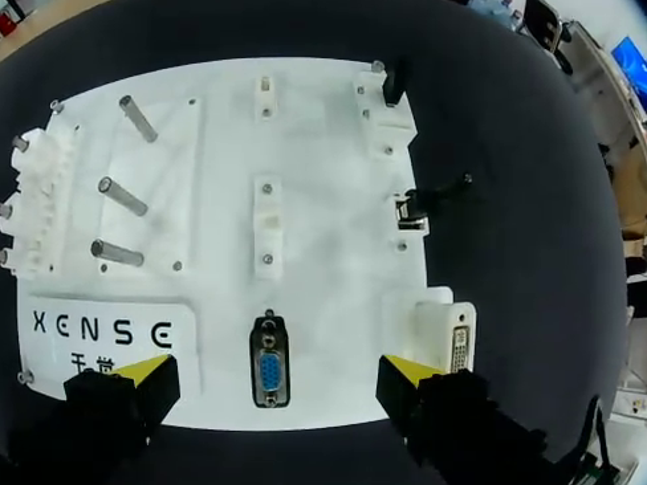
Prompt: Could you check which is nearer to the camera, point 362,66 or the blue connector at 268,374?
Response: the blue connector at 268,374

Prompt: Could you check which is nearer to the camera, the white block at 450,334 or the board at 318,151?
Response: the white block

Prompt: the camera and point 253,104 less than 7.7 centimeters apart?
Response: no

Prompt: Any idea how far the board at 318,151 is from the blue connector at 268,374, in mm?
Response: about 127 millimeters

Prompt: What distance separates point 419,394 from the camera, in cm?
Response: about 6.9 centimeters

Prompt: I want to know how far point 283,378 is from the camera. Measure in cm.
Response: about 9.9 centimeters

